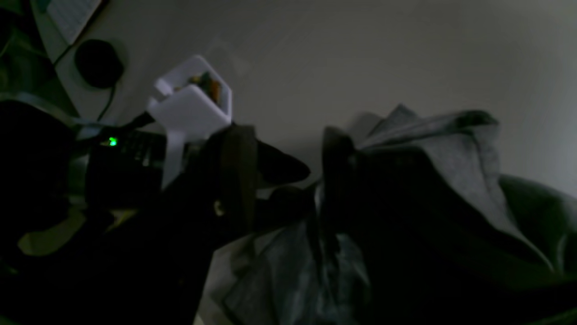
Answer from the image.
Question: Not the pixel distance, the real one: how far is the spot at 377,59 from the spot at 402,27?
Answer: I get 4.1 cm.

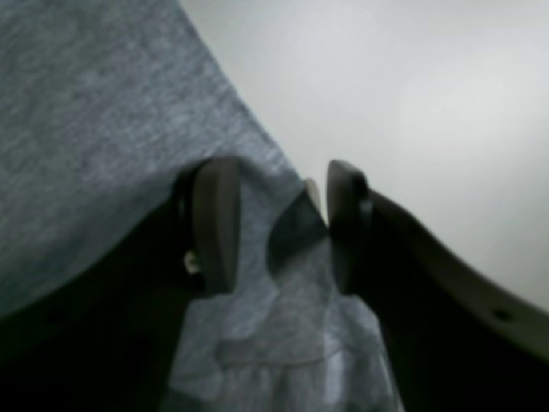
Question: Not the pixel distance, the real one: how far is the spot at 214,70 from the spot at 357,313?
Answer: I get 10.2 cm.

